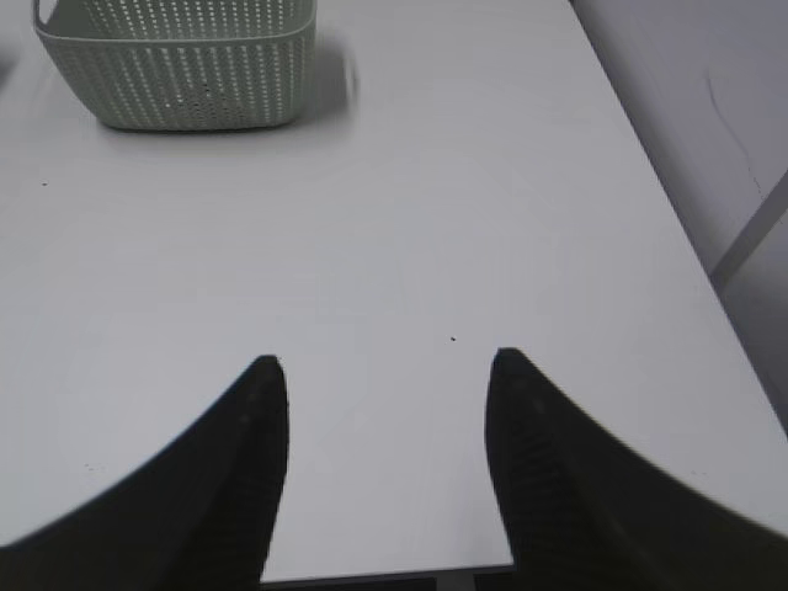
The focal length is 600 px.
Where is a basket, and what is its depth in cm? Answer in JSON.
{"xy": [179, 75], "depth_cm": 45.2}
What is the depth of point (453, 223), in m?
0.45
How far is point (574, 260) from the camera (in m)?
0.43
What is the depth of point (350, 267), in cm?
42.4
